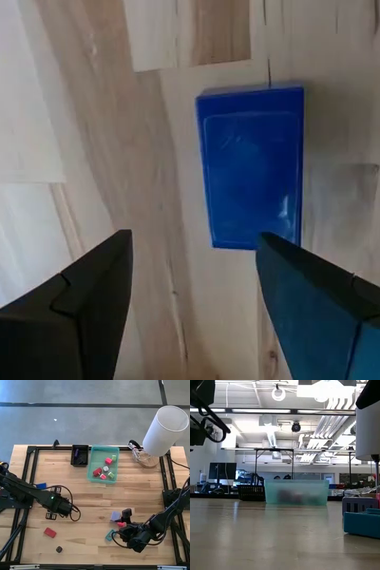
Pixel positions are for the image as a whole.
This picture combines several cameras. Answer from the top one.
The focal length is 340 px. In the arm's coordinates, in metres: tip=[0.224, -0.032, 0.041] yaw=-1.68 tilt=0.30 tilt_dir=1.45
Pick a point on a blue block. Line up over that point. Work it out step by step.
Blue block: at (250, 167)
Where the gripper would land: (208, 222)
Gap right in the image ≈ 0.015 m
Gap up in the image ≈ 0.024 m
Image right, in the arm's axes = (cos(yaw), sin(yaw)) = (cos(-1.68), sin(-1.68)) = (-0.109, -0.994)
Image up, in the arm's axes = (-sin(yaw), cos(yaw)) = (0.994, -0.109)
Move = gap right × image right + gap up × image up = 0.015 × (-0.109, -0.994) + 0.024 × (0.994, -0.109) = (0.022, -0.018) m
Target = tip + move = (0.224, -0.032) + (0.022, -0.018) = (0.246, -0.050) m
Length of the move = √(0.022² + (-0.018)²) = 0.028 m
Already lined up (within 0.02 m)? 0.028 ≥ 0.02, so no
